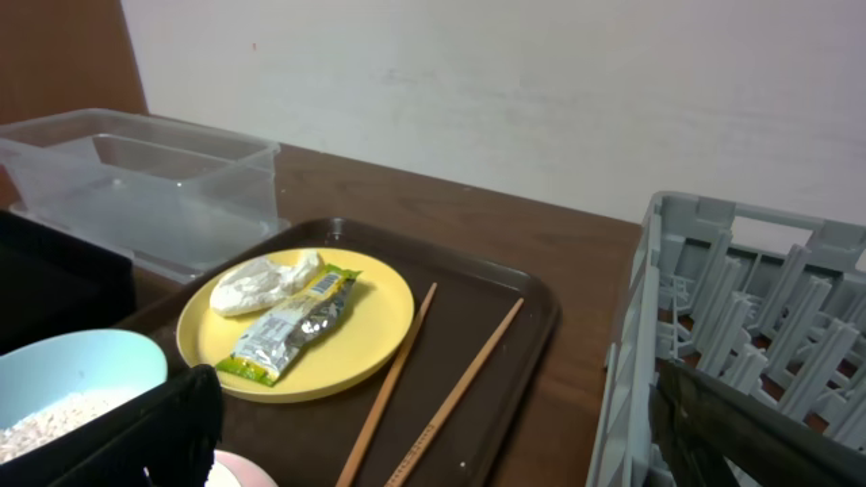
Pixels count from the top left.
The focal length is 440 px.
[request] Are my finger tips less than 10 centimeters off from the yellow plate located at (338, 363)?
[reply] no
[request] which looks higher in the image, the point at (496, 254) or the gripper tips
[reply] In the image, the point at (496, 254) appears higher than the gripper tips.
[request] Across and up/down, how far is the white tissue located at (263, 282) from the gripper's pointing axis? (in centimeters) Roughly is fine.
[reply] The alignment correction needed for the white tissue located at (263, 282) in gripper coordinates is 14 centimeters to the left and 12 centimeters down.
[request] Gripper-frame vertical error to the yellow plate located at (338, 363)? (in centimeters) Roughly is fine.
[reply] The TCP, moving up or down in the end effector's frame to center on the yellow plate located at (338, 363), needs to go 15 centimeters down.
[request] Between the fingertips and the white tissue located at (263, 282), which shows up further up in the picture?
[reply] The white tissue located at (263, 282) is further up in the picture.
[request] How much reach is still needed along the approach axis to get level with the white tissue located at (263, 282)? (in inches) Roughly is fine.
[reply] The white tissue located at (263, 282) is 10 inches ahead.
